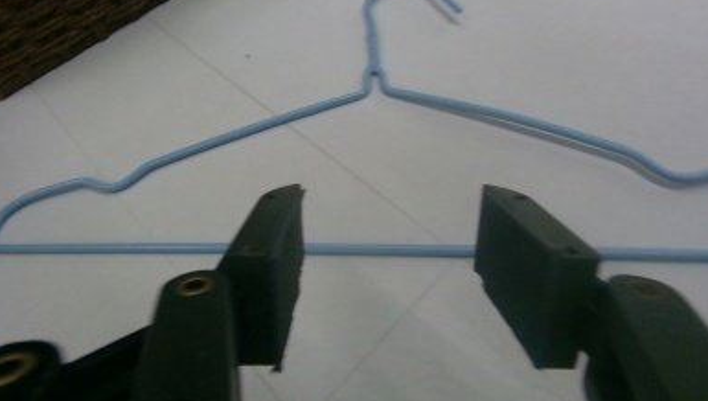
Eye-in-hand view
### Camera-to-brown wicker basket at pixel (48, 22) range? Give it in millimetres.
258mm

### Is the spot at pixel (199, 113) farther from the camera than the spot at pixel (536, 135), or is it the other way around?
The spot at pixel (199, 113)

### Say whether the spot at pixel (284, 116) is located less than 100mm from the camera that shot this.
No

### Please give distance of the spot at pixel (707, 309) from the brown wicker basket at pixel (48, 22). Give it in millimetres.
384mm

